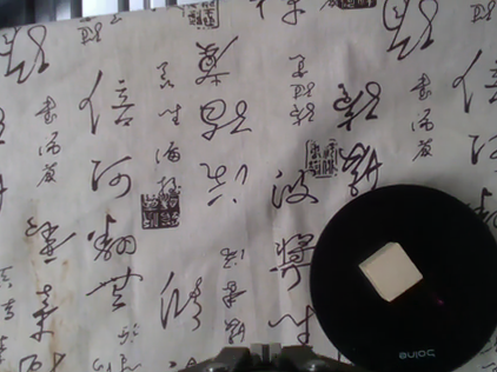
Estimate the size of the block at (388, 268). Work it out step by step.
Actual size ~ 3.4 cm
Edges: (376, 252), (405, 291)
Size in pixels = sqrt((405 - 376)**2 + (291 - 252)**2) = 49 px
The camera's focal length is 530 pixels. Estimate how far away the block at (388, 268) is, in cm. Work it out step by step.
Depth = focal length * actual size / size in pixels = 530 * 3.4 / 49 = 36.8 cm
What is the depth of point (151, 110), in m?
0.43
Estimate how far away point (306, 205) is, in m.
0.43
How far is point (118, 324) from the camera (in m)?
0.43
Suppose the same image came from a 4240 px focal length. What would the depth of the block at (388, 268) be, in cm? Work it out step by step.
Depth = focal length * actual size / size in pixels = 4240 * 3.4 / 49 = 294.2 cm
